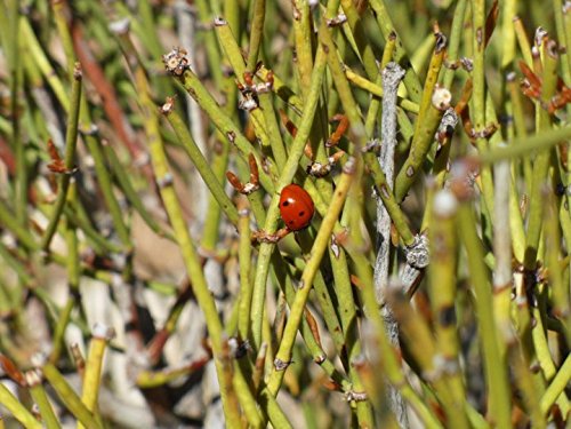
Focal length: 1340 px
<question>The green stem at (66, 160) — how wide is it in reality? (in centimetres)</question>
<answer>Somewhere near 0.2 cm.</answer>
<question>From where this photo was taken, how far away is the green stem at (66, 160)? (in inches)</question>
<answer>The green stem at (66, 160) sits about 9.7 in away.</answer>
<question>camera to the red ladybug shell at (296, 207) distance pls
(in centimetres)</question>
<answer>I'd estimate 18.7 cm.</answer>
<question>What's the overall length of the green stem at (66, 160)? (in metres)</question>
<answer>0.035 m.</answer>
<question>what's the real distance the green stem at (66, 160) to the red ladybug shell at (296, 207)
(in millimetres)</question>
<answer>About 75 mm apart.</answer>
